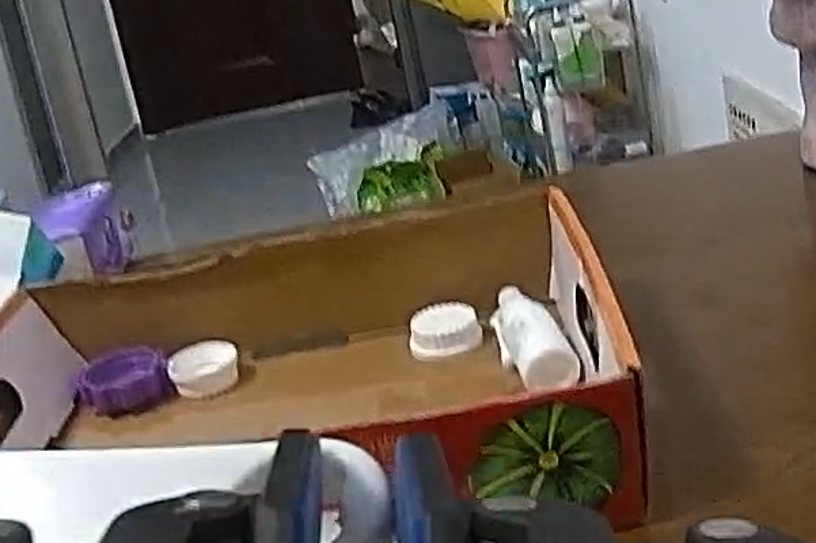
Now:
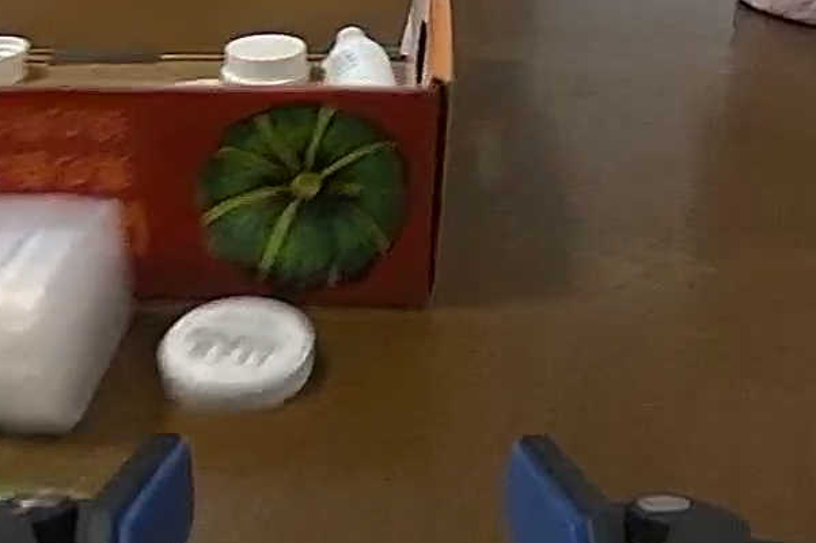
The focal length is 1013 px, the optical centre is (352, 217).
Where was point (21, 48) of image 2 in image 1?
[231, 353]
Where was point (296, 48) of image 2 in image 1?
[468, 315]
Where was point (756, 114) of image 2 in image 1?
out of view
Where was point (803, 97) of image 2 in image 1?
out of view
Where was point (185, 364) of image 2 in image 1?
out of view
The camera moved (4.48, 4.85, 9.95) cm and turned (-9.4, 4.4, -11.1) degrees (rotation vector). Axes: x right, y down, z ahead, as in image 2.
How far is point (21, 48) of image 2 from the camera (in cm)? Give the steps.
In image 1: (231, 353)
Lens distortion: too large to triangulate
Depth ~ 47.7 cm
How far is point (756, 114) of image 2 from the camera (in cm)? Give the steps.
In image 1: out of view, so can't triangulate
Depth ~ 44.8 cm
